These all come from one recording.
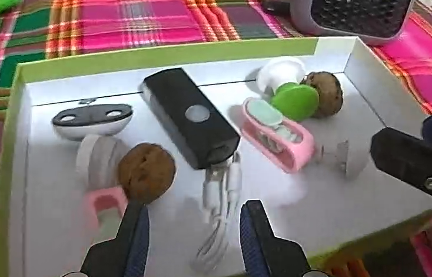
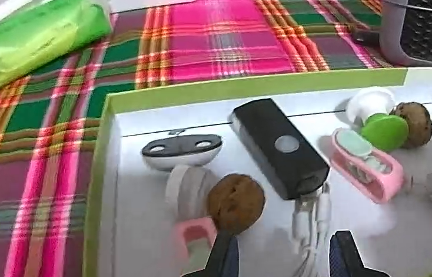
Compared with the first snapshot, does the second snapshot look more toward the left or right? left
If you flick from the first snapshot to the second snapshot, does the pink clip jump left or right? right
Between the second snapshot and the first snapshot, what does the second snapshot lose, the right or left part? right
